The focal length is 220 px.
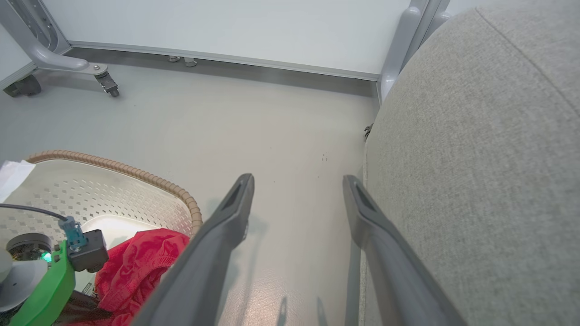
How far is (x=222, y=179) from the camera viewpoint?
44.6 centimetres

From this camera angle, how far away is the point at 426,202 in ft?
0.489

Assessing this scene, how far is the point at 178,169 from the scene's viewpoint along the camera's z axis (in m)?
0.459

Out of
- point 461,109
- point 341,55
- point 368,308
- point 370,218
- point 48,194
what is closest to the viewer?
point 370,218

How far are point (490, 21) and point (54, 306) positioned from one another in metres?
0.445

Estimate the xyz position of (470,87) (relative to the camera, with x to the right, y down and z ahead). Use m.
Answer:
(0.127, -0.053, 0.151)

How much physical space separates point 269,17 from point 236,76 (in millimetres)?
211

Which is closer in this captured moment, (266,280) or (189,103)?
(266,280)

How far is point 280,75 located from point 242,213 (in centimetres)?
65.9

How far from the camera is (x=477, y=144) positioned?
0.127 m

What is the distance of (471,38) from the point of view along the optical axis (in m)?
0.175

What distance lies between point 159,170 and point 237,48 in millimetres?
364

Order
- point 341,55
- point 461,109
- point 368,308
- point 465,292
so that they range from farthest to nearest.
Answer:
point 341,55 > point 368,308 > point 461,109 > point 465,292

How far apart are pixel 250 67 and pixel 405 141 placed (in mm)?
624

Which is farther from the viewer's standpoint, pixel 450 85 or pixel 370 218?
pixel 450 85

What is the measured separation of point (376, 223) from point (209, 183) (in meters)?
0.409

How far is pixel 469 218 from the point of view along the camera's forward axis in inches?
4.48

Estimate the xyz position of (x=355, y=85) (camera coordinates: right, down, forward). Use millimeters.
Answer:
(197, -227, 656)

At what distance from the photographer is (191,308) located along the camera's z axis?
2.11 inches

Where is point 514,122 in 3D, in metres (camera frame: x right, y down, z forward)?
(0.122, -0.021, 0.115)

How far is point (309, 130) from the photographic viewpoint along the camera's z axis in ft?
1.764

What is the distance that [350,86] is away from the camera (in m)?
0.653
